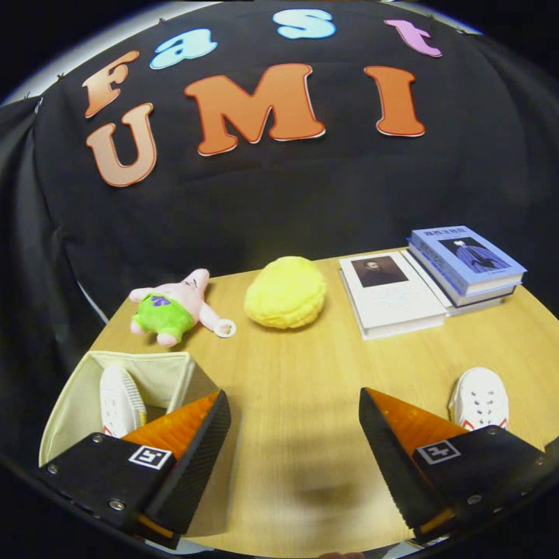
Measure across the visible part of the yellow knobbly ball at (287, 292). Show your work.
Actual size ≈ 14.2 cm
Edge pixels: (247, 289), (326, 296)
Apparent size = √((326 - 247)² + (296 - 289)²) = 79 px
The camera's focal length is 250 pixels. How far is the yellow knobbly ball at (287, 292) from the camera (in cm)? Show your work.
Depth = focal length · actual size / apparent size = 250 · 14.2 / 79 = 44.9 cm
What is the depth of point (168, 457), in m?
0.07
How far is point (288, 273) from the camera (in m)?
0.45
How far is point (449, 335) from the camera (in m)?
0.38
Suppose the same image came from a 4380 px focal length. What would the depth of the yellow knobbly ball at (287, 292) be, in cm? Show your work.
Depth = focal length · actual size / apparent size = 4380 · 14.2 / 79 = 787.3 cm
